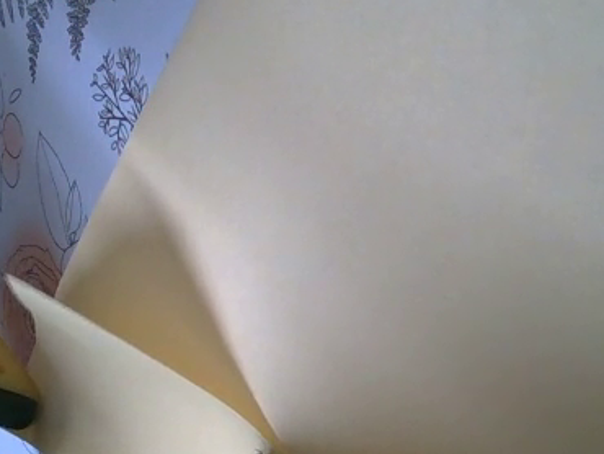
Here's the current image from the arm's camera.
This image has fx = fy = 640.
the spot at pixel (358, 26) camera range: 3.0 inches
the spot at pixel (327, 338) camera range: 3.3 inches
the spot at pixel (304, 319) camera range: 3.4 inches
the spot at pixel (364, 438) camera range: 3.1 inches
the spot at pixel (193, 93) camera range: 3.9 inches
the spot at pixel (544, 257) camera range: 2.6 inches
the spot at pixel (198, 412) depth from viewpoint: 4.0 inches
